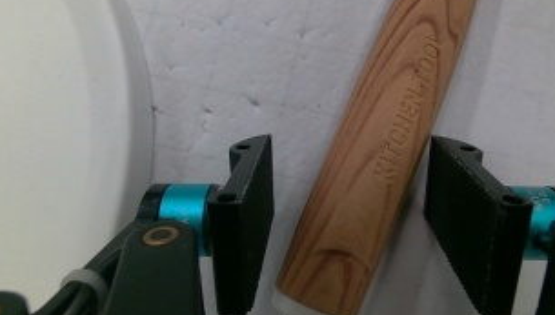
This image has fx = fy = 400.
### Depth to the wooden handle located at x=383, y=124, please.
[A] 0.8 inches
[B] 1.7 inches
[C] 7.5 inches
[D] 3.6 inches
D

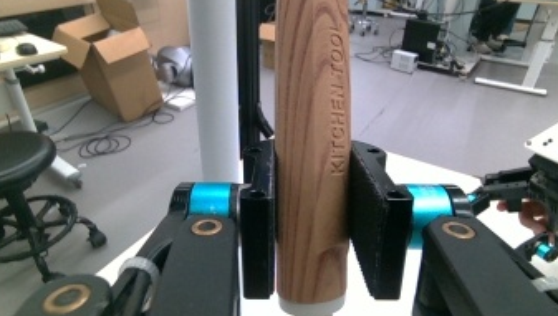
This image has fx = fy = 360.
### Depth to the pole located at x=211, y=63, please.
[A] 18.0 inches
[B] 5.9 inches
[C] 31.6 inches
[D] 10.3 inches
B

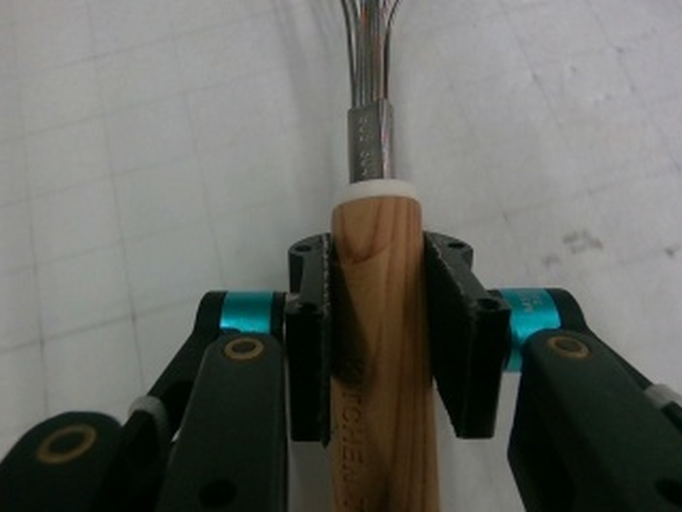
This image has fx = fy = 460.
### Depth to point x=495, y=169, please.
[A] 29.9 inches
[B] 16.2 inches
[C] 4.8 inches
[D] 8.8 inches
C

